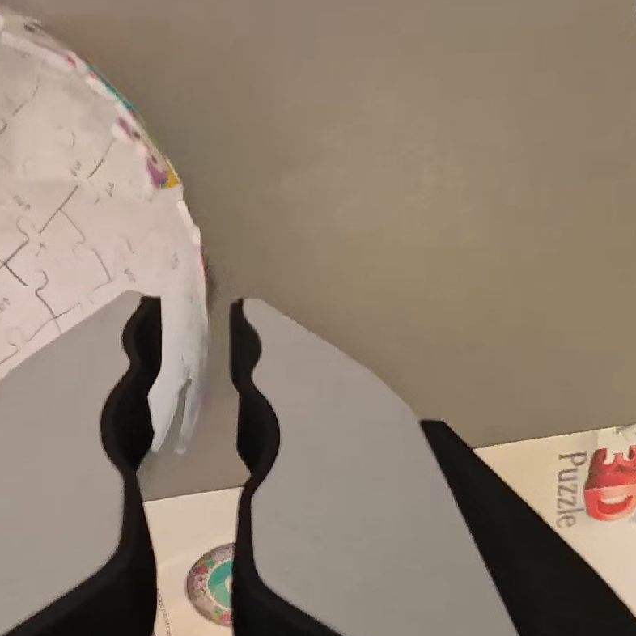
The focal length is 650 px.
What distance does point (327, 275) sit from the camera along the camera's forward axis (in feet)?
0.745

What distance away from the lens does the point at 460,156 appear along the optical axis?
223 mm

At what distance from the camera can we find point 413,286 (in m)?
0.234

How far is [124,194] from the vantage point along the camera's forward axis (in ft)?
0.596

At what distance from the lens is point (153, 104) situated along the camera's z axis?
0.200m

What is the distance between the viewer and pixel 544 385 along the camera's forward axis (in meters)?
0.255

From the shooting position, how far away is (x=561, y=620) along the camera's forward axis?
0.235 ft

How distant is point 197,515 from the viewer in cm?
24.6
